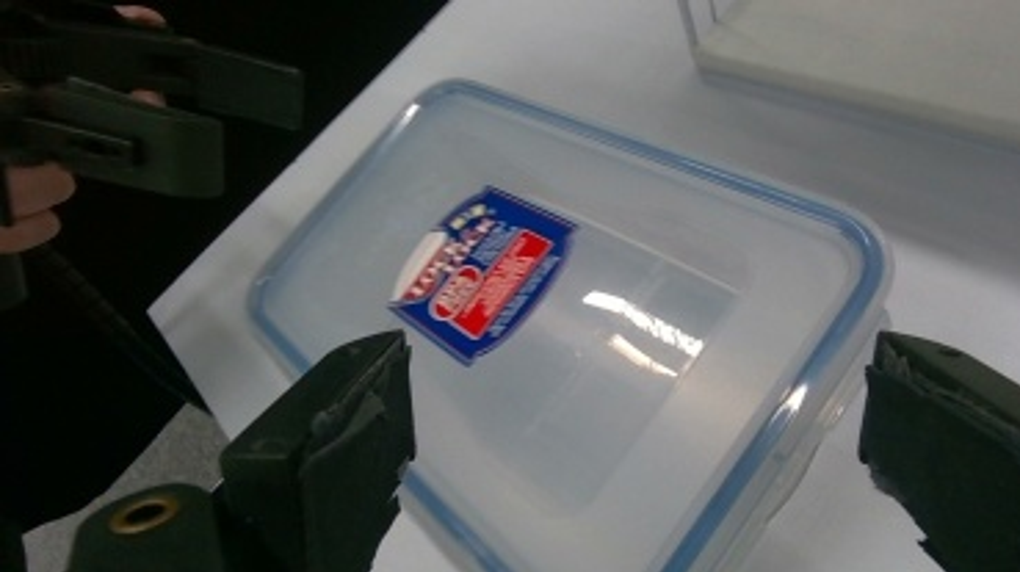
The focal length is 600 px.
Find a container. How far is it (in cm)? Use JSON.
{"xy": [631, 297], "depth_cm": 15.8}
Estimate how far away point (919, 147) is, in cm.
22.3
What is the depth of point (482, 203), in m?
0.19
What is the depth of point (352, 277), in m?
0.20
